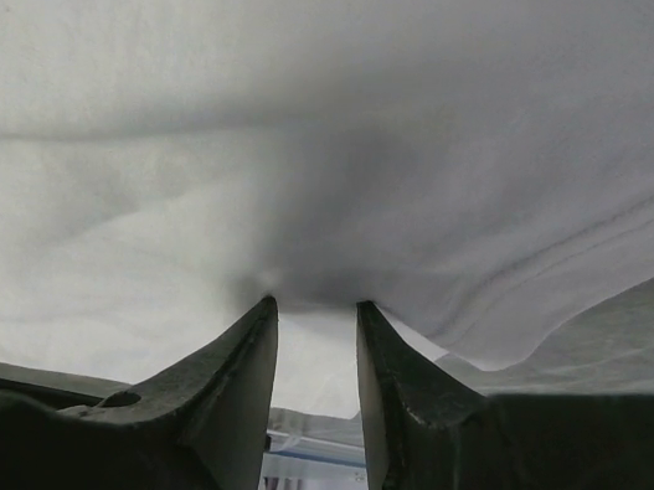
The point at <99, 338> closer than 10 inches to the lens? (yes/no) Yes
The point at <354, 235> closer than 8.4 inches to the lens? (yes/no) Yes
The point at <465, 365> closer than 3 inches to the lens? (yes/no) No
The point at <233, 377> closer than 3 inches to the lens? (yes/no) No
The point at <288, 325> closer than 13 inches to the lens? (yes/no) Yes
